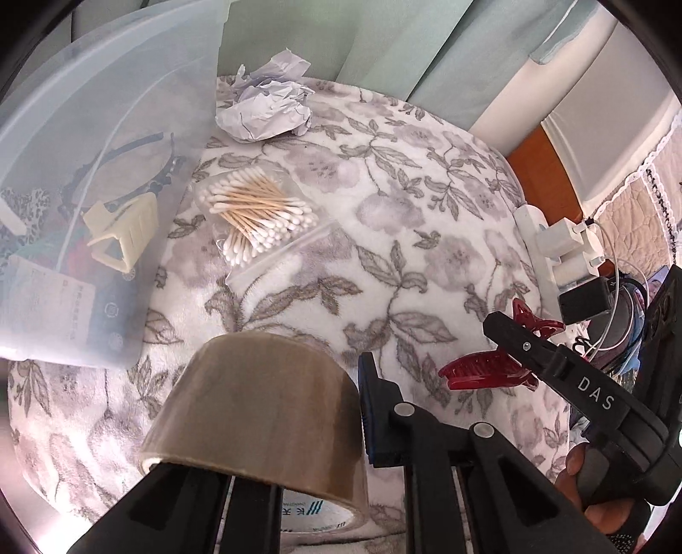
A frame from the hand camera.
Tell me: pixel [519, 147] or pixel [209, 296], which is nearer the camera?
pixel [209, 296]
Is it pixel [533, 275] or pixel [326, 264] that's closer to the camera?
pixel [326, 264]
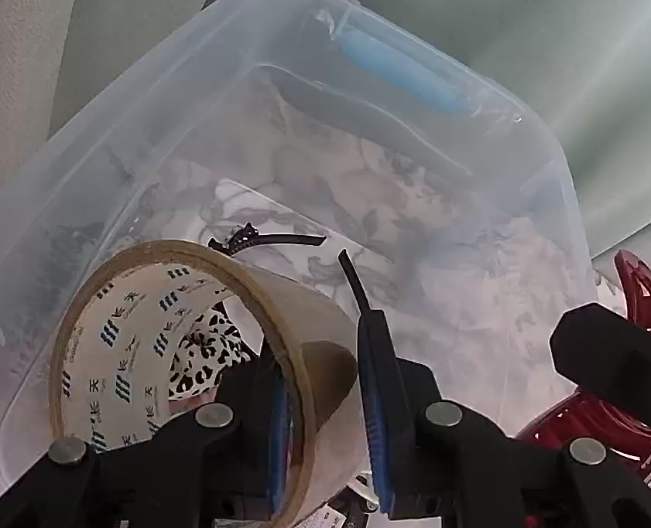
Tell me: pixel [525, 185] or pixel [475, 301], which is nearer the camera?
pixel [525, 185]
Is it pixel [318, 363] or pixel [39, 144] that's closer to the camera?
pixel [318, 363]
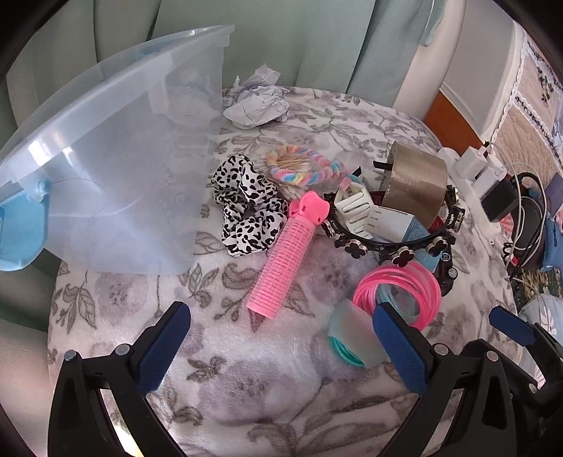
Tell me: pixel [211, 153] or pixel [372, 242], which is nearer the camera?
pixel [372, 242]
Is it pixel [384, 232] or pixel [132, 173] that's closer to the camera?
pixel [132, 173]
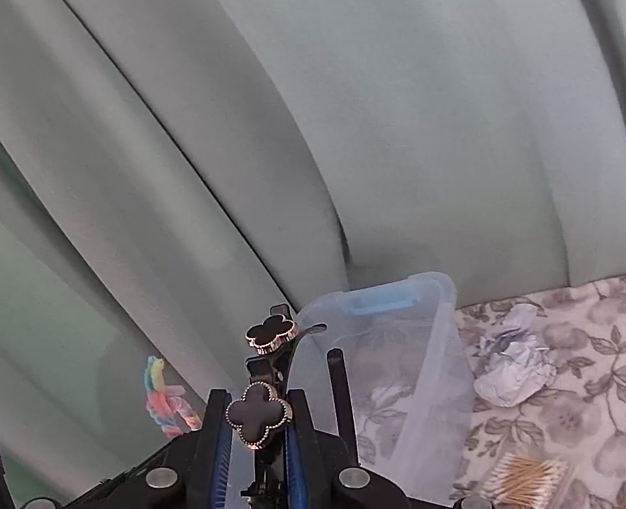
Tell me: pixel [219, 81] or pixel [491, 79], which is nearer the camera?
pixel [491, 79]
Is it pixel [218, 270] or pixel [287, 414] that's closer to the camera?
pixel [287, 414]
